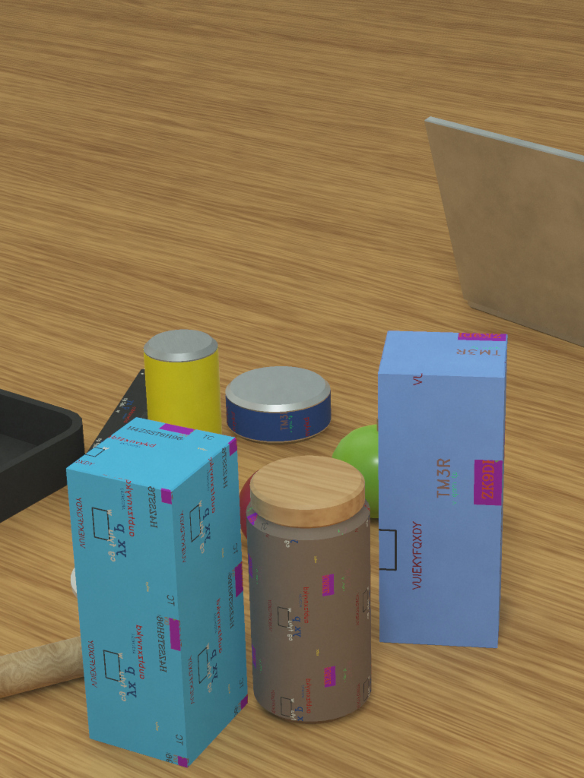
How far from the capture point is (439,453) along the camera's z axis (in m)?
1.074

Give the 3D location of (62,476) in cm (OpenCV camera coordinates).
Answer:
(-17.4, 6.7, 134.3)

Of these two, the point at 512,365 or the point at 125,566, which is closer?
the point at 125,566

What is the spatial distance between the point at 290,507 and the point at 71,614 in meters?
0.249

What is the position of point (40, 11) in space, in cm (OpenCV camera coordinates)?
(-41.7, -62.7, 292.9)

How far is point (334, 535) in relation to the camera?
1.000 metres

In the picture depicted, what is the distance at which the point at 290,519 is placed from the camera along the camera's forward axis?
997 mm

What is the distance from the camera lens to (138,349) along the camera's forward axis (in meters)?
1.590

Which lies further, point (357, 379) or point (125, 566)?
point (357, 379)

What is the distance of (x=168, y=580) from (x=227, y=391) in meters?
0.464

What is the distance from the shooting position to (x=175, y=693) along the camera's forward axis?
39.35 inches

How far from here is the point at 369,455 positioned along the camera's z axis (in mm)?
1254

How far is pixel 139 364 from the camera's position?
1560 millimetres

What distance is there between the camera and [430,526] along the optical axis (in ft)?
3.593

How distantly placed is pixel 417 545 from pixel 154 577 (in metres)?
0.200

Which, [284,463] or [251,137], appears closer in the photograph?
[284,463]

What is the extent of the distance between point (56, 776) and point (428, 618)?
25.9cm
